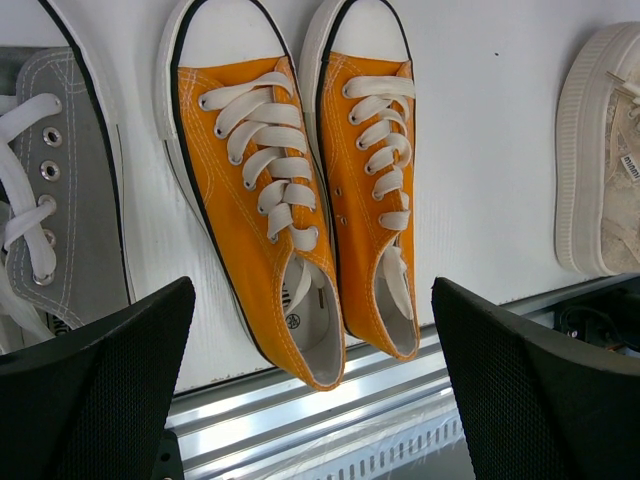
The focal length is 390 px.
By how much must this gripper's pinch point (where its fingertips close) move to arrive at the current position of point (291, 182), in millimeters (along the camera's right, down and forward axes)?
(-13, -52, 72)

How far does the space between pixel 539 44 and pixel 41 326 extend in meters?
0.454

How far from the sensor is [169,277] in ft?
0.870

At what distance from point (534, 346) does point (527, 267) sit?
371mm

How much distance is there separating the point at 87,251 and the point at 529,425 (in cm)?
20.0

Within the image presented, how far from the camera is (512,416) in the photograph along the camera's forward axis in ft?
0.300

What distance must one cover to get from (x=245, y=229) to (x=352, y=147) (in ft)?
0.284

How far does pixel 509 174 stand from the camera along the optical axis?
380 millimetres

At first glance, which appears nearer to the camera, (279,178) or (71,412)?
(71,412)

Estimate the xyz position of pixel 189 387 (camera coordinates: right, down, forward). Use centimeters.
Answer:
(-9.5, 10.5, 28.3)

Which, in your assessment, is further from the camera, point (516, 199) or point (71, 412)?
point (516, 199)

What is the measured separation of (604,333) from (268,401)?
405 millimetres

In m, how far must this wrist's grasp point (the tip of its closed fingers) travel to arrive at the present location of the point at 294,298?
0.096

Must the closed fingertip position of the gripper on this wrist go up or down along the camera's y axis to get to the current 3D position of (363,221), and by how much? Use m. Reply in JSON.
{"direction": "up", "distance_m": 0.032}

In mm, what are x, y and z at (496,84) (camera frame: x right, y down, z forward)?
(160, -144, 356)

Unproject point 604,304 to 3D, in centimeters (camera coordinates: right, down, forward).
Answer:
(33.7, 7.4, 46.2)

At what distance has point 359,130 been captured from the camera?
252mm

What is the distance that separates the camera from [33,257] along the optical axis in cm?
16.7

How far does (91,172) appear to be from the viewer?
0.664ft

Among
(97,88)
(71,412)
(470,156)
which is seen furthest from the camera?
(470,156)

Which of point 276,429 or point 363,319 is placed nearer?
point 363,319

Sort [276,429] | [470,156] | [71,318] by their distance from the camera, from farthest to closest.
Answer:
[470,156]
[276,429]
[71,318]

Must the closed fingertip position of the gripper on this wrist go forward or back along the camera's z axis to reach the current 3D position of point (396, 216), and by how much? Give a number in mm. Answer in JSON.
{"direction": "forward", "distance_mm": 86}

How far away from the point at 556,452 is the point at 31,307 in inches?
8.58

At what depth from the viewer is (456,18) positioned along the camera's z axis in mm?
328

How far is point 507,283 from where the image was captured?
403mm

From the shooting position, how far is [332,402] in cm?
33.7
